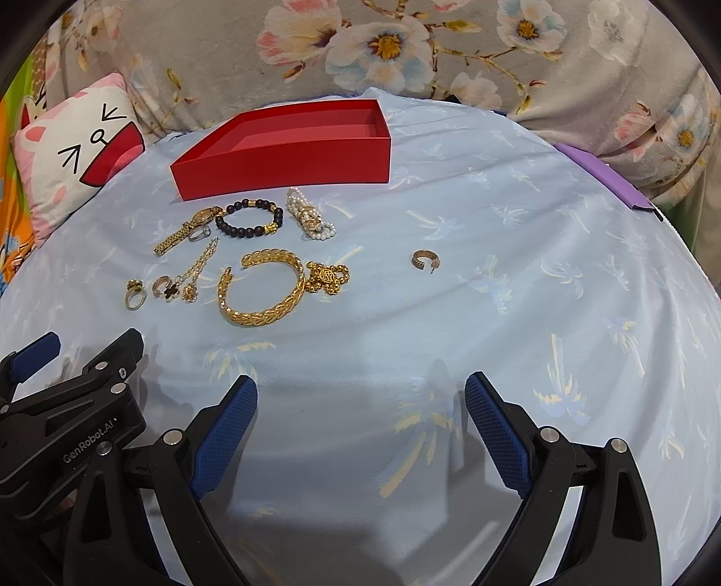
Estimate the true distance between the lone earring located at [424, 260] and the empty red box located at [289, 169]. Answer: 167 millimeters
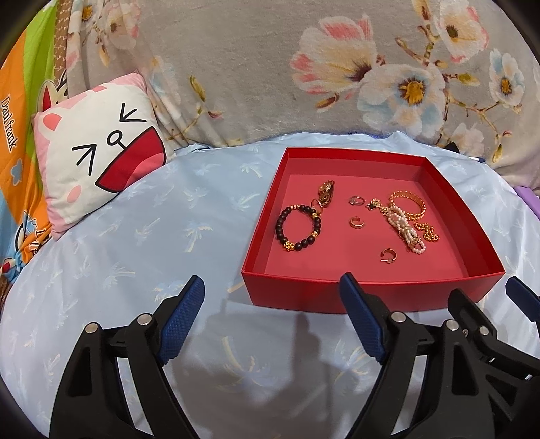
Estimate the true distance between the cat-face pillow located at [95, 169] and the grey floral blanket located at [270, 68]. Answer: 414 millimeters
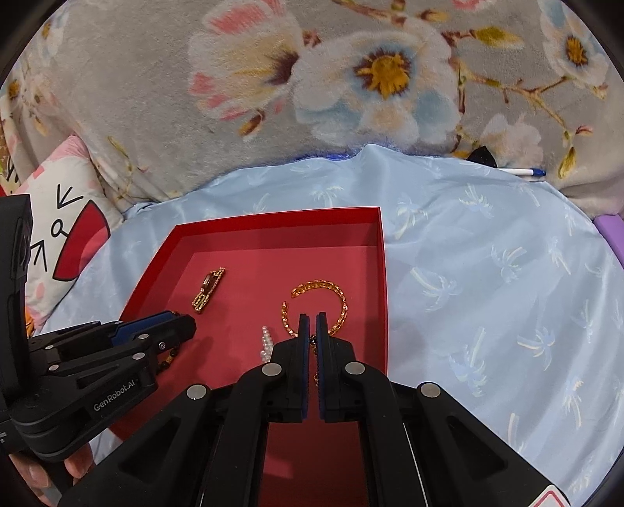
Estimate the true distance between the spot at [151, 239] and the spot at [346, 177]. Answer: 315 millimeters
